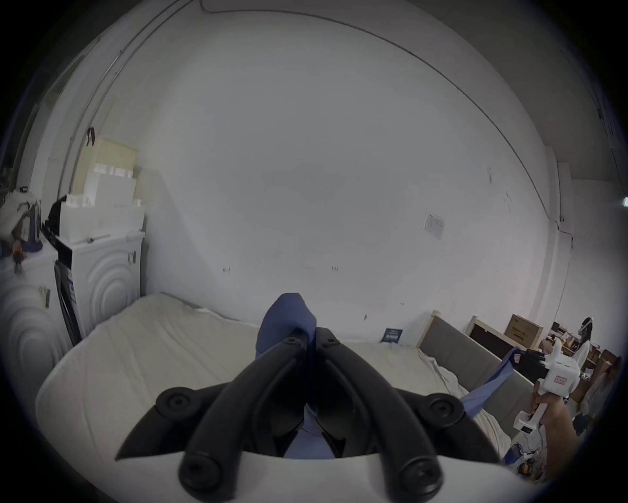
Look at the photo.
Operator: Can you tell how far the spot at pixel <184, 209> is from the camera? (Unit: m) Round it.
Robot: 0.94 m
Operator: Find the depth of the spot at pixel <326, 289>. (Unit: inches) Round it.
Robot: 45 in
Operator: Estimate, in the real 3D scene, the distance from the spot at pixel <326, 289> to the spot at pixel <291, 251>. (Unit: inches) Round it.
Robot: 13 in
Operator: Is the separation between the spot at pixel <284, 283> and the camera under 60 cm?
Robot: no
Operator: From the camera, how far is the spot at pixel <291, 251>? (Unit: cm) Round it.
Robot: 108 cm
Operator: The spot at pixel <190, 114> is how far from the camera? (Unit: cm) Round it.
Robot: 83 cm
